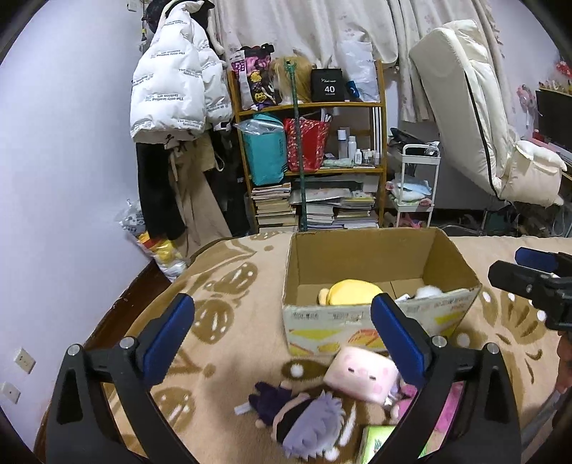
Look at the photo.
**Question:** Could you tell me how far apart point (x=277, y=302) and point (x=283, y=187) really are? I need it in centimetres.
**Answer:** 76.6 cm

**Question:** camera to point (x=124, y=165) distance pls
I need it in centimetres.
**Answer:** 87.9 cm

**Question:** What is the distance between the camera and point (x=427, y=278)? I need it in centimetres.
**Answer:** 32.8 cm

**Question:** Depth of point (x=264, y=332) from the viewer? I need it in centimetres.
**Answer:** 31.0 cm

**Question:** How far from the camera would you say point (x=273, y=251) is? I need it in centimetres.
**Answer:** 49.9 cm

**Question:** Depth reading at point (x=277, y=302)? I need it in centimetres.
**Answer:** 36.2 cm

